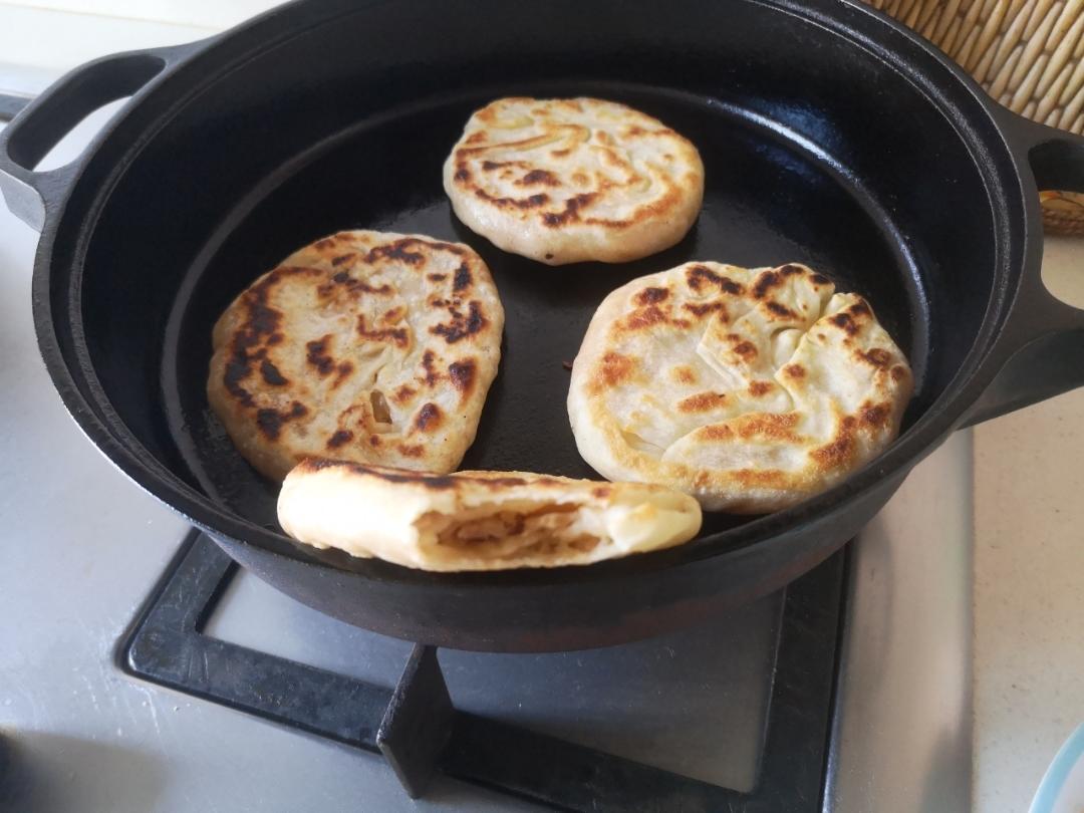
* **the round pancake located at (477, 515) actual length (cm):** 11.2
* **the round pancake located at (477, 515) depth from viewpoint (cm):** 36.7
